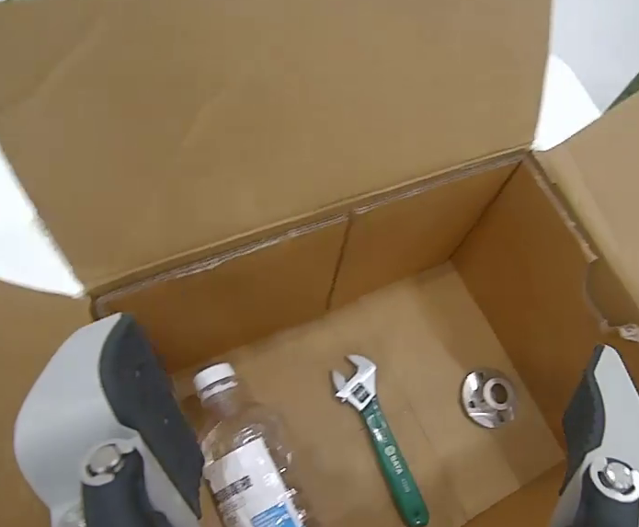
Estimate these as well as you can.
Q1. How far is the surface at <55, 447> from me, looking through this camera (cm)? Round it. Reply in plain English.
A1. The depth is 8 centimeters.

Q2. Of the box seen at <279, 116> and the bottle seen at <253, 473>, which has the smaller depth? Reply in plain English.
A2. That would be the box.

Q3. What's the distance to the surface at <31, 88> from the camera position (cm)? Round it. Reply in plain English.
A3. Roughly 19 centimeters from the viewpoint.

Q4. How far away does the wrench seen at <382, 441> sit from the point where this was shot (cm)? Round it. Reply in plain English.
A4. The depth is 35 centimeters.

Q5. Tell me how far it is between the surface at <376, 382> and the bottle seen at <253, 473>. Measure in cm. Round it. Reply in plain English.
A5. approx 14 centimeters

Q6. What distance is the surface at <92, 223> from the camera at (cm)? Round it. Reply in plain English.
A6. Maybe 22 centimeters.

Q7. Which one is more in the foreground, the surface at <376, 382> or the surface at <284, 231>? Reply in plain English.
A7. I'd say the surface at <284, 231>.

